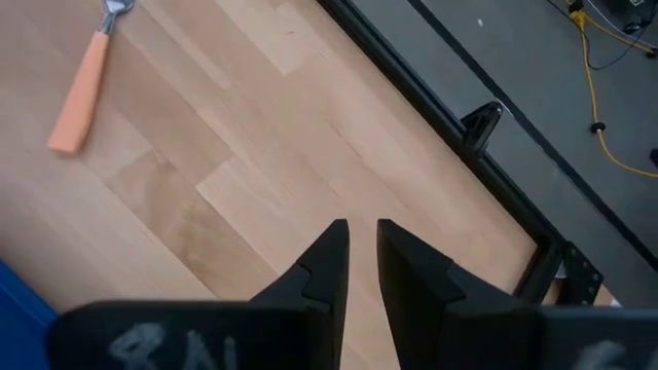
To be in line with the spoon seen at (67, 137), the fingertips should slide 209mm to the left.
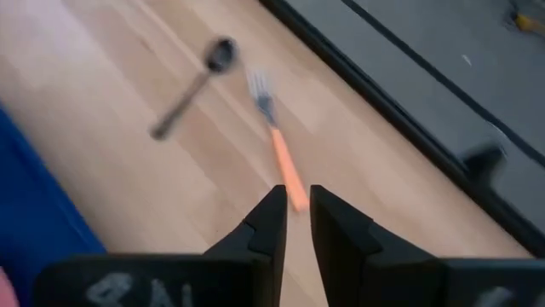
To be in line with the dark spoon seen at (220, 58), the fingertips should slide 83mm to the left.
